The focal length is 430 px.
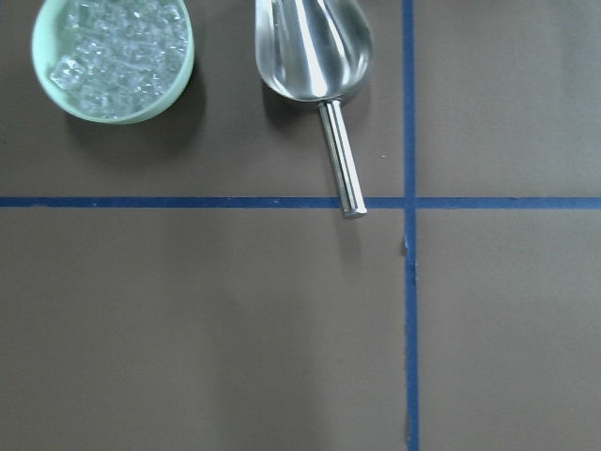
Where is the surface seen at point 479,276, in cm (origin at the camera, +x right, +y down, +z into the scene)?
(15.2, 4.5, 37.2)

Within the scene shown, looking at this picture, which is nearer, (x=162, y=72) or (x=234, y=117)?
(x=162, y=72)

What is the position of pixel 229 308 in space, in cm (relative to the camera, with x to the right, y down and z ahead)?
(-6.4, 7.5, 38.7)

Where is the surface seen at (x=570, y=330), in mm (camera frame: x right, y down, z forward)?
(226, 89, 364)

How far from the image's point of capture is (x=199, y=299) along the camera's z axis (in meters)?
0.390

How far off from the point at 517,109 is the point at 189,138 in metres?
0.294

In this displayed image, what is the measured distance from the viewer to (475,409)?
0.365 m

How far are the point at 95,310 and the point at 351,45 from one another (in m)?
0.325

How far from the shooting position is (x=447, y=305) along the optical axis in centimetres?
37.3

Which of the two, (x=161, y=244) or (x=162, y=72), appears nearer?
(x=162, y=72)

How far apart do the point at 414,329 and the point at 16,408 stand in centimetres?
36.8

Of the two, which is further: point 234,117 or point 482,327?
point 234,117

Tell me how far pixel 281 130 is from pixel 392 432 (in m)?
0.281

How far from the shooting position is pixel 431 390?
369mm

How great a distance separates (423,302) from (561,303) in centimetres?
11.4

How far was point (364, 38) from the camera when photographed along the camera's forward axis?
1.160 ft

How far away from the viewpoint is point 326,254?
1.258 feet

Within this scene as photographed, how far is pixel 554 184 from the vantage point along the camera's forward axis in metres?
0.372

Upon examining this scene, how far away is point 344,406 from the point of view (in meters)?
0.374

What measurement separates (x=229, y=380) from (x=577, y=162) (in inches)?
14.03

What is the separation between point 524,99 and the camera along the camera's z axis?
37.9cm
